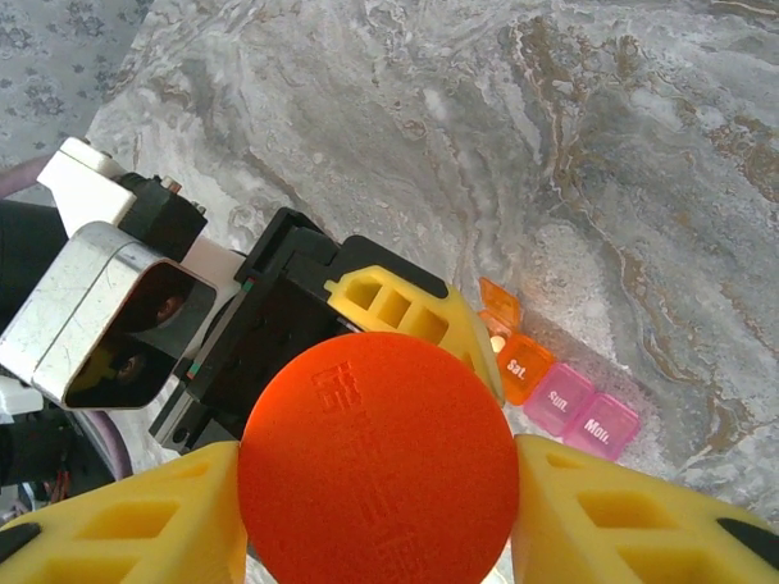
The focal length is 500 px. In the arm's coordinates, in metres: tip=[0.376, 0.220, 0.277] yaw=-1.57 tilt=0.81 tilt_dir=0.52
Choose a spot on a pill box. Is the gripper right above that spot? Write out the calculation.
Pill box: pixel (561, 389)
Where the gripper would land: (376, 466)
Gap right in the image: about 0.003 m
Gap up in the image: about 0.015 m
Image right, in the arm's axes = (cos(yaw), sin(yaw)) = (cos(-1.57), sin(-1.57)) = (0.001, -1.000)
Image up, in the arm's axes = (-sin(yaw), cos(yaw)) = (1.000, 0.001)
Move = gap right * image right + gap up * image up = 0.003 * (0.001, -1.000) + 0.015 * (1.000, 0.001) = (0.015, -0.003) m
New position = tip + move = (0.376, 0.220) + (0.015, -0.003) = (0.391, 0.217) m
Length of the move = sqrt(0.015^2 + (-0.003)^2) = 0.015 m
Lined up (within 0.02 m)? 0.015 < 0.02, so yes
